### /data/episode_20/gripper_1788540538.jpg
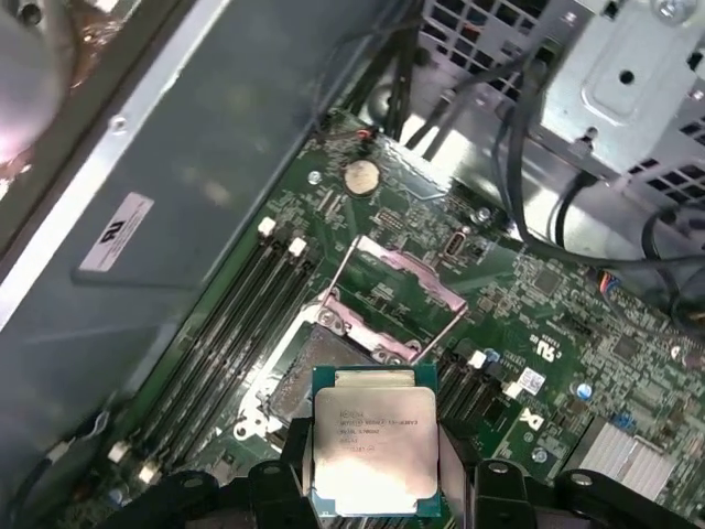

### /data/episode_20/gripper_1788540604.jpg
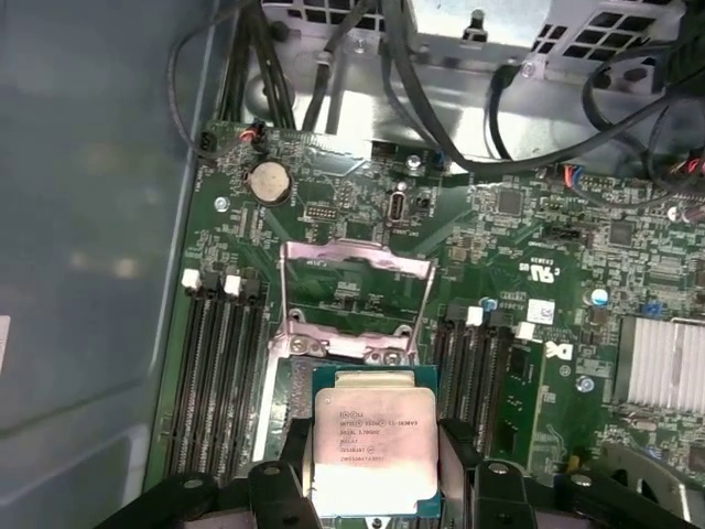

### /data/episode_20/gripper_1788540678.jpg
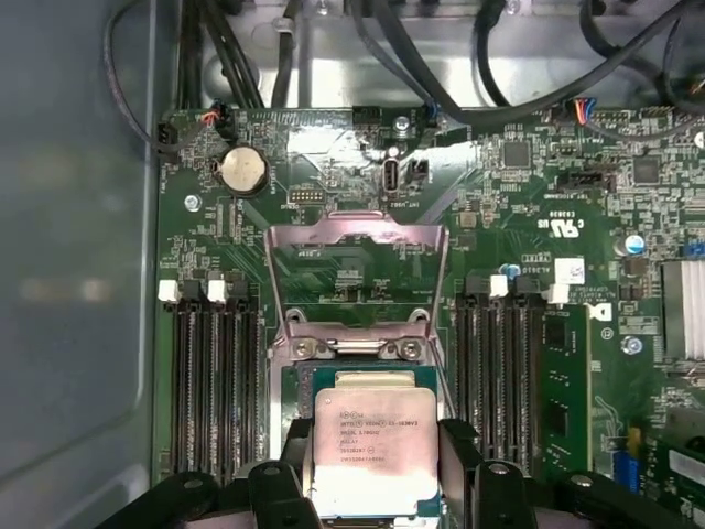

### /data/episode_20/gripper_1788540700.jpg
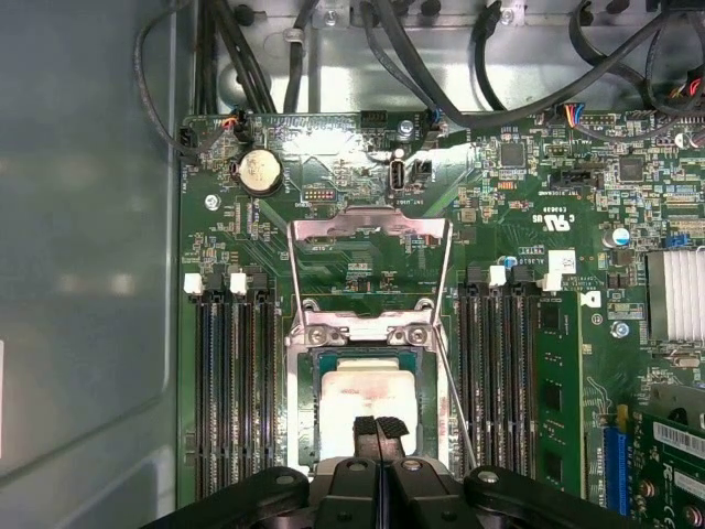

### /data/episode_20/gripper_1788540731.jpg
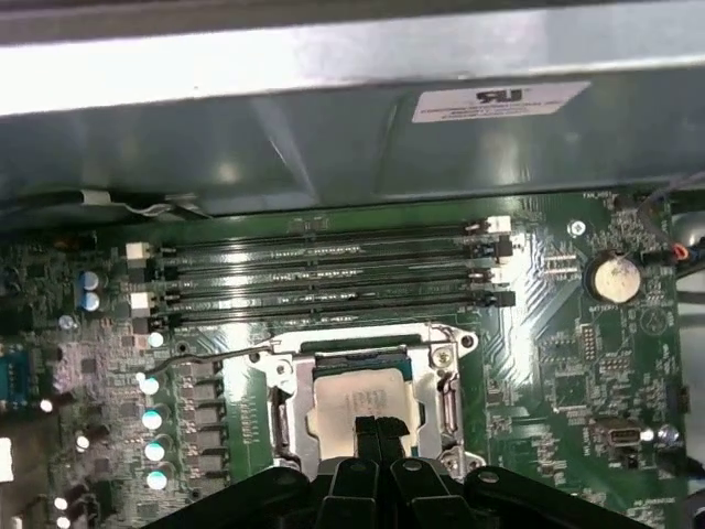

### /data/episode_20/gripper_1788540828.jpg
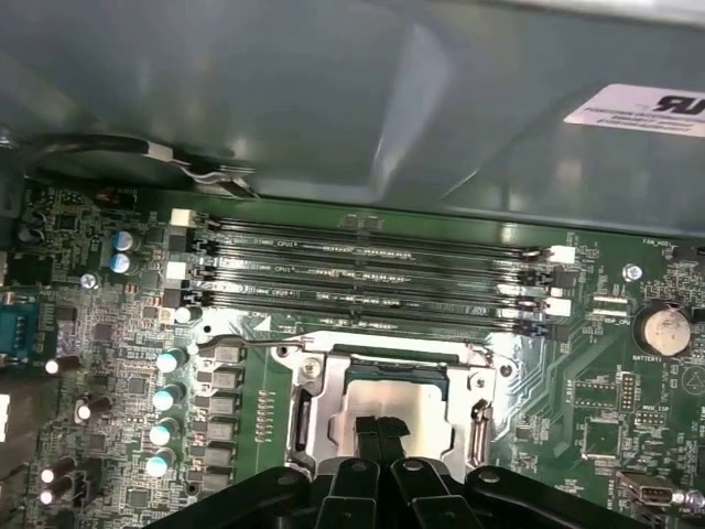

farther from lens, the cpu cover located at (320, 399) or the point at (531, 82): The cpu cover located at (320, 399)
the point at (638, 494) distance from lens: 176 millimeters
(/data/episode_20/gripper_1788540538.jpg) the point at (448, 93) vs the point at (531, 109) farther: The point at (448, 93)
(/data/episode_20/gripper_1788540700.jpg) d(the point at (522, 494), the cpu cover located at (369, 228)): 136 millimeters
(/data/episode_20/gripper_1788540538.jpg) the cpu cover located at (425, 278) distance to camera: 253 millimeters
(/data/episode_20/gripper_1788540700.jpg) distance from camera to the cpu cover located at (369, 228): 209 millimeters
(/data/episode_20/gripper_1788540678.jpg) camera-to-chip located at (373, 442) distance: 154 millimeters
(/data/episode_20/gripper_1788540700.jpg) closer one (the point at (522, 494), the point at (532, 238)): The point at (522, 494)
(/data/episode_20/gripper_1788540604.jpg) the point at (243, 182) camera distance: 221 millimeters
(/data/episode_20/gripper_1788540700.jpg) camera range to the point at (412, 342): 202 millimeters
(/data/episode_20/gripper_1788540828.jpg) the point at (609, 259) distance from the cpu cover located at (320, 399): 137 millimeters
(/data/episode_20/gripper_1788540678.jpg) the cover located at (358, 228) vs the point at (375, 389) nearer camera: The point at (375, 389)
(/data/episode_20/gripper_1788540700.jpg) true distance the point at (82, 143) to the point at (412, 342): 150 millimeters
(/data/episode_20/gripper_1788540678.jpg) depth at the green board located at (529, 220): 195 millimeters
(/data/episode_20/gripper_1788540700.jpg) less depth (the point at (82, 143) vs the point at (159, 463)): The point at (82, 143)
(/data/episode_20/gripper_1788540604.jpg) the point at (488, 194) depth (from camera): 224 millimeters
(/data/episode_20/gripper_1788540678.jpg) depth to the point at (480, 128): 198 millimeters
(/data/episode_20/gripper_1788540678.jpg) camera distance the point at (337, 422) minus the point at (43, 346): 24 millimeters
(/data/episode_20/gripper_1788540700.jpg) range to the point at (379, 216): 204 millimeters
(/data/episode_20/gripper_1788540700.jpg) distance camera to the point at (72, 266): 135 millimeters
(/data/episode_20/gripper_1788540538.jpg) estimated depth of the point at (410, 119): 276 millimeters
